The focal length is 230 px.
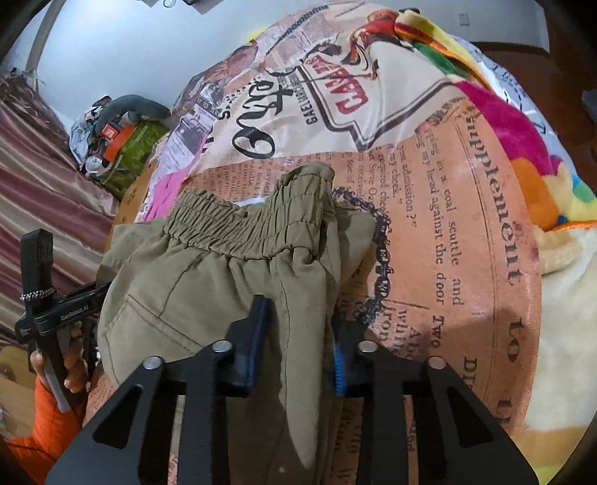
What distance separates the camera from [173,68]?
103.0cm

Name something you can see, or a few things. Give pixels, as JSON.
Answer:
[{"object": "striped curtain", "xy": [37, 164]}]

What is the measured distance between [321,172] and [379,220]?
0.197 feet

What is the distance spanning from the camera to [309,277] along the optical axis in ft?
0.380

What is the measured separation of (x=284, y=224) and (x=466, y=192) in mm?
133

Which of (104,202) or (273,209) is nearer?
(273,209)

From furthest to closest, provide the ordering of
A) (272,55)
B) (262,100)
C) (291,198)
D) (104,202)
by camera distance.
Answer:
(104,202) → (272,55) → (262,100) → (291,198)

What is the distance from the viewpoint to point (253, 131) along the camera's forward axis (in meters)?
0.252

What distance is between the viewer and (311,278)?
0.115 meters

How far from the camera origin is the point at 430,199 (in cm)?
15.2

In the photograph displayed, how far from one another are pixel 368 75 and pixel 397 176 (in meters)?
0.156

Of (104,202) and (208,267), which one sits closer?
(208,267)

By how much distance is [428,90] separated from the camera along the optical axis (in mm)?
157

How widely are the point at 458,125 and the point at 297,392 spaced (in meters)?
0.222

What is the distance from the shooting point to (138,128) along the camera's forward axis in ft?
4.049

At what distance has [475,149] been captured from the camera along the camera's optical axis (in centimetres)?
12.5

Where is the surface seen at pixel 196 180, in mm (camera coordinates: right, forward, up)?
(-138, 302, 97)

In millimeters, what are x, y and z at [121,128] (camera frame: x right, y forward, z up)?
(-1203, 1129, 836)
